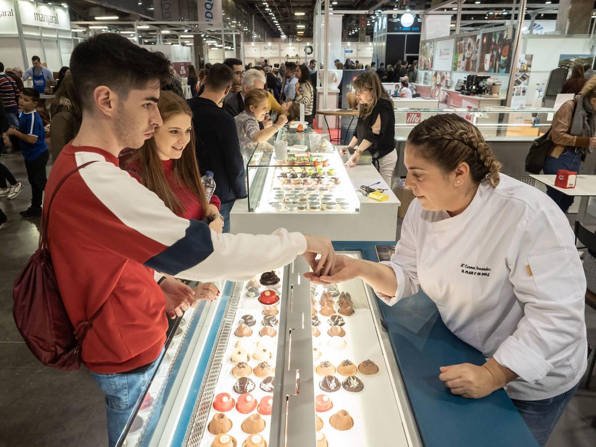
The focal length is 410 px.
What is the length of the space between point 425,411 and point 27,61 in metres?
16.0

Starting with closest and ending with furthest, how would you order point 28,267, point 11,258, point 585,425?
point 28,267 → point 585,425 → point 11,258

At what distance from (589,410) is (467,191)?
2.08m

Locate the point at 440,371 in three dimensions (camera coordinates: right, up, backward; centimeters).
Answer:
(46, -48, -133)

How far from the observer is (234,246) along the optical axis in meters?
1.11

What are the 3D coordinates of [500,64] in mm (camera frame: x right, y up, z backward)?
(3850, 3032, -7789)

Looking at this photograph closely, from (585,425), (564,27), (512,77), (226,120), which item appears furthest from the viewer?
(564,27)

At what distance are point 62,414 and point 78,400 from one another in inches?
5.1

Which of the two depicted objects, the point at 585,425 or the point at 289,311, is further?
the point at 585,425

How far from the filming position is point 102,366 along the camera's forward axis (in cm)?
132

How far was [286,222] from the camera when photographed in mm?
3861

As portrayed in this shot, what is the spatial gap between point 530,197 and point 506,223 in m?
0.11

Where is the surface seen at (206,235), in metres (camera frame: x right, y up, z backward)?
(-0.24, -0.03, -1.07)

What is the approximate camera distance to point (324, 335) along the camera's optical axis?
1673 millimetres

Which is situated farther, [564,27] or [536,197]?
[564,27]

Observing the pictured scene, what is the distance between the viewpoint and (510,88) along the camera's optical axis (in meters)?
7.28

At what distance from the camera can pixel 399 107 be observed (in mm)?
9914

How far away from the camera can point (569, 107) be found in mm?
4328

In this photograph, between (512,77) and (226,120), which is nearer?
(226,120)

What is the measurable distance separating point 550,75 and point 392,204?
7.02 meters

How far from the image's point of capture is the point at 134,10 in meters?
15.6

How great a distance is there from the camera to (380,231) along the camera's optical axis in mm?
3857

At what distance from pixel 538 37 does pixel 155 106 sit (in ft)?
34.7
